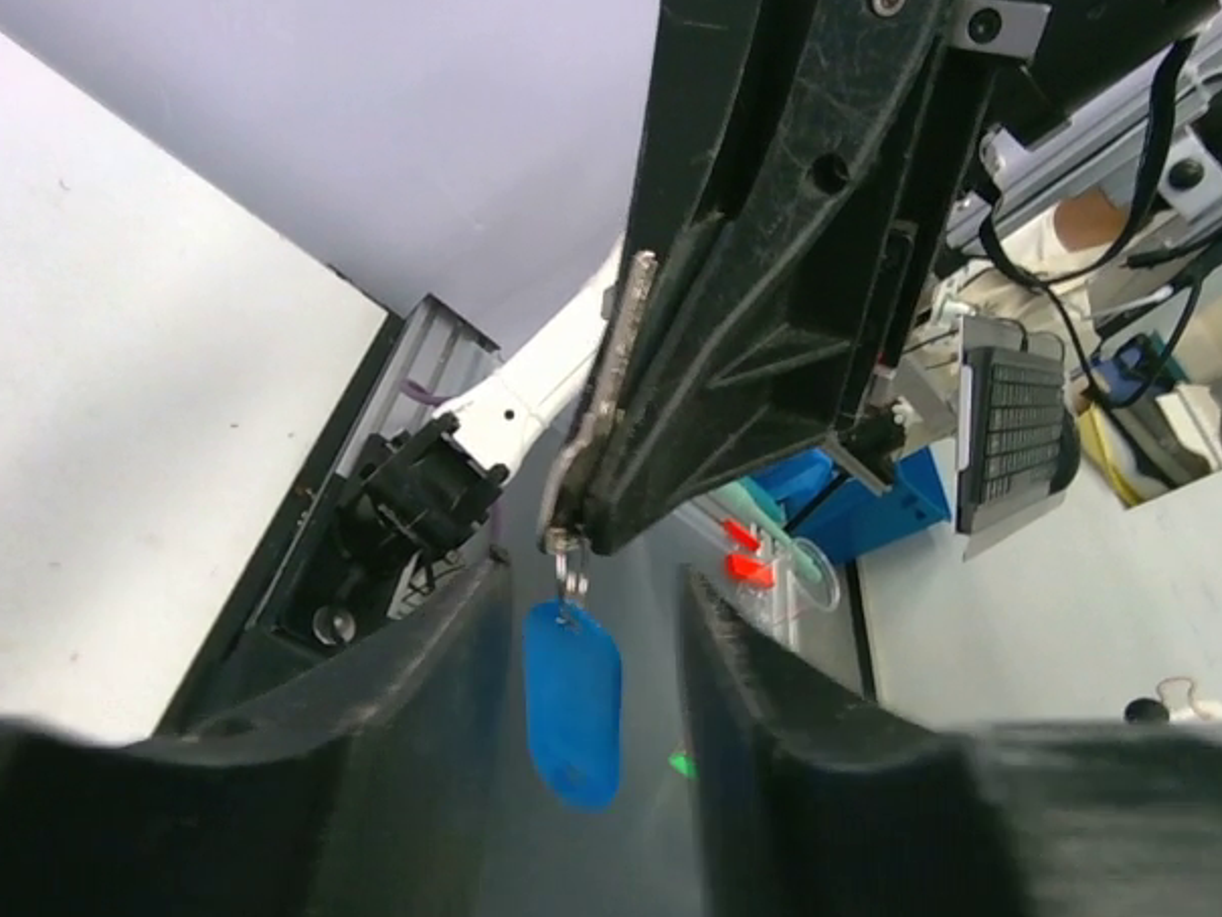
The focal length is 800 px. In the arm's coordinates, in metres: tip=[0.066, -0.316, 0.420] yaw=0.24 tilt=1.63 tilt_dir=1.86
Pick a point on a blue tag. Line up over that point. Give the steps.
Blue tag: at (571, 656)
Spot straight below the gripper: (588, 574)
Gap right in the picture ~ 0.001 m
Gap up in the picture ~ -0.016 m
Picture right, in the arm's axes = (cos(yaw), sin(yaw)) = (cos(0.24), sin(0.24)) = (0.971, 0.238)
Picture up, in the arm's axes = (-sin(yaw), cos(yaw)) = (-0.238, 0.971)
Move = gap right * picture right + gap up * picture up = 0.001 * (0.971, 0.238) + (-0.016) * (-0.238, 0.971) = (0.005, -0.015) m
Goal = tip + move = (0.066, -0.316) + (0.005, -0.015) = (0.071, -0.331) m
Length of the move = sqrt(0.005**2 + (-0.015)**2) = 0.016 m
Lined up before the move (within 0.02 m)? 0.016 < 0.02, so yes
